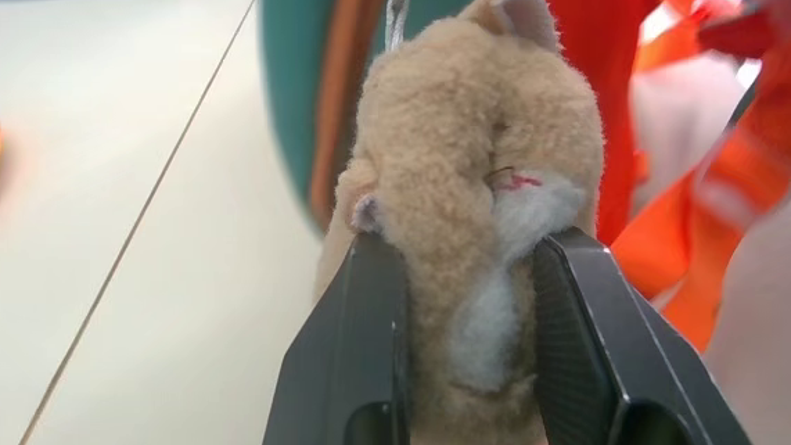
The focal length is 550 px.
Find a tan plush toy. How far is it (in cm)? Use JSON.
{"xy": [477, 234], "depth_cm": 7.8}
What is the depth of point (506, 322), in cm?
7.7
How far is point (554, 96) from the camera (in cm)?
8.8
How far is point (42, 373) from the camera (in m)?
0.281
